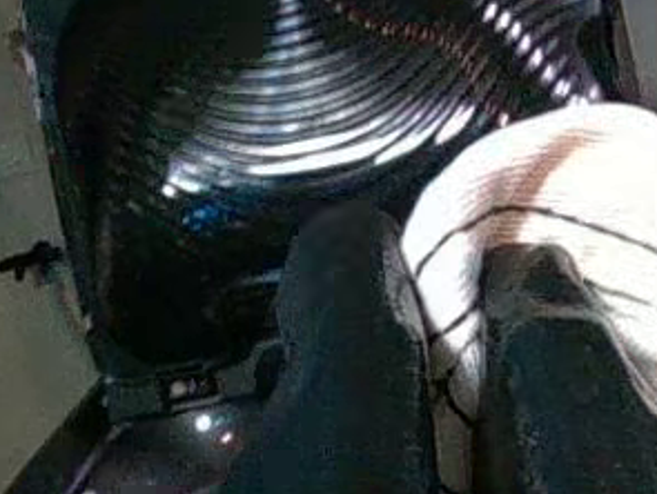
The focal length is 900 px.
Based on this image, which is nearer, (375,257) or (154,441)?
(375,257)

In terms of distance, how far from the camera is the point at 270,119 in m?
0.683

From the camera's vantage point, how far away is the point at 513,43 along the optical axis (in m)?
0.646

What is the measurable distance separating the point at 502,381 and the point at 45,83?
0.712m

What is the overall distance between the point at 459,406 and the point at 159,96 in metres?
0.651

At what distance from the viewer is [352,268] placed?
8.3 cm

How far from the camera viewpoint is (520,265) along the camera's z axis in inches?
3.34

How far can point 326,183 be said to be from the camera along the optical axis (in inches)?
26.81

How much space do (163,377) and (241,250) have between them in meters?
0.118

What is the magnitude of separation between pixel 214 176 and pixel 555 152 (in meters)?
0.608

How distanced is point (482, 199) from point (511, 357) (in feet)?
0.084

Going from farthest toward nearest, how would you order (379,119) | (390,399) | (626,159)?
(379,119)
(626,159)
(390,399)

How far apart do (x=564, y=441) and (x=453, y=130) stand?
605mm

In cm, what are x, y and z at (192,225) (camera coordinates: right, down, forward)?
(-10.5, -1.7, 70.8)

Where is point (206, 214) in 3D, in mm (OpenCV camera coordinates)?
(-95, -25, 705)

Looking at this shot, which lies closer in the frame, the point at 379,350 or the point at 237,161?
the point at 379,350

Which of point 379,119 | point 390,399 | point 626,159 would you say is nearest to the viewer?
point 390,399

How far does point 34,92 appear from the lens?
0.735 m

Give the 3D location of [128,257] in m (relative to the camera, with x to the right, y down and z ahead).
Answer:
(-0.157, 0.008, 0.718)

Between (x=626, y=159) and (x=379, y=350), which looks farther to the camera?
(x=626, y=159)

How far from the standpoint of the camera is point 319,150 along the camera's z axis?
67.9cm

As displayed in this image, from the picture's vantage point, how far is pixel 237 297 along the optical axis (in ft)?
2.323

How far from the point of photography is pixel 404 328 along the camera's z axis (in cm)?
7.5
